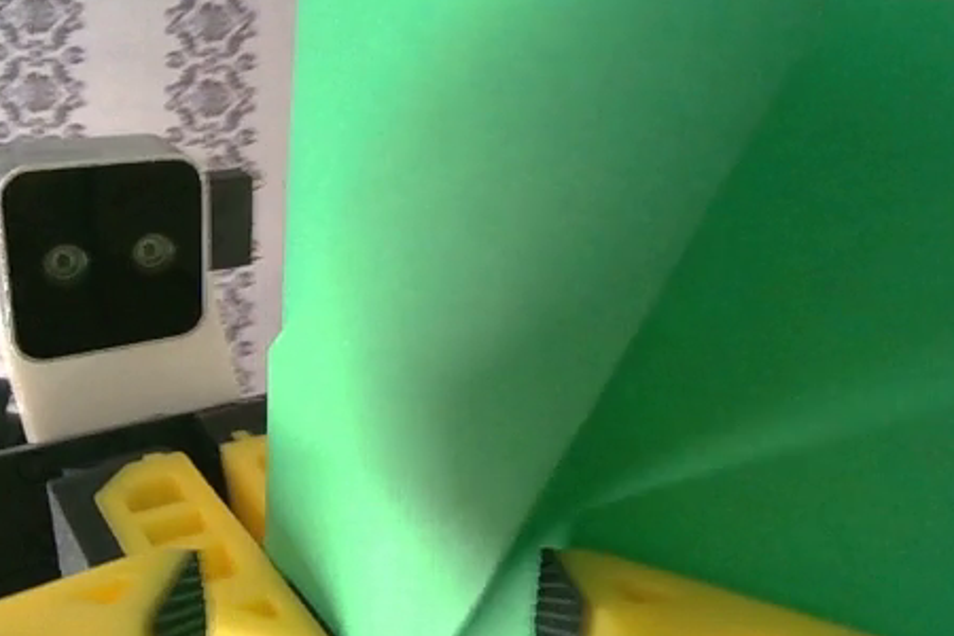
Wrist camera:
Prompt: Along the hand's own axes, what displacement gets it to the green paper at (543, 94)? (Unit: cm) Just the number. Use signs: + is right and down and forward.
Response: 1.5, -5.5, 0.4

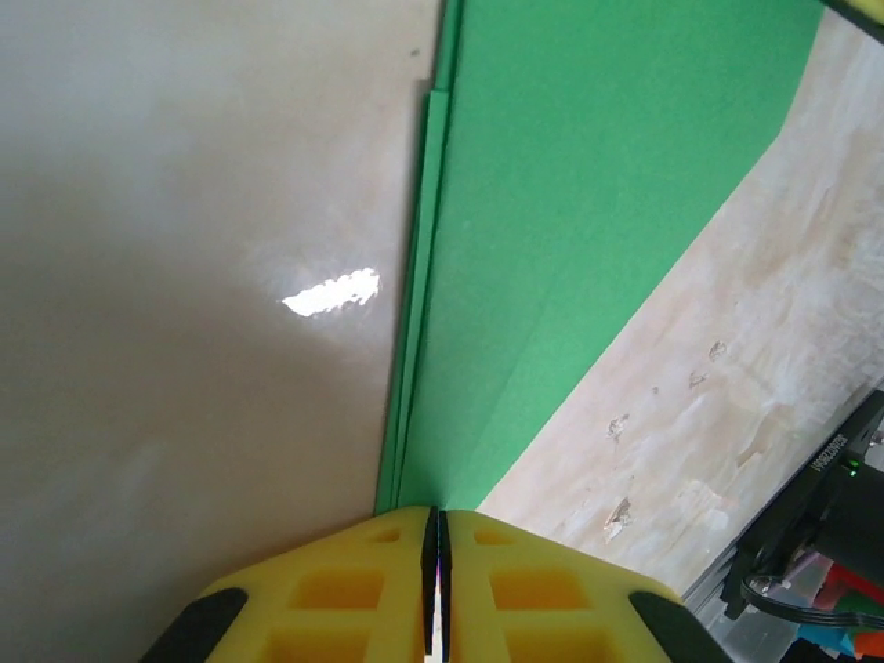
Prompt: Along the hand's own axes, what displacement gets it to the green sheet at (605, 123)? (Unit: cm) Just the number. Positive means right and down and forward.
Response: 2.6, -6.5, 2.3

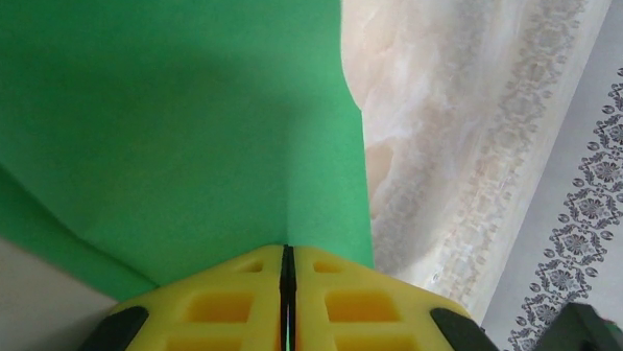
Prompt: Along the hand's own axes, what displacement gets it to the green sheet at (160, 119)? (Unit: cm) Just the number. Count right and down and forward as positive.
Response: -1.9, -4.5, -1.5

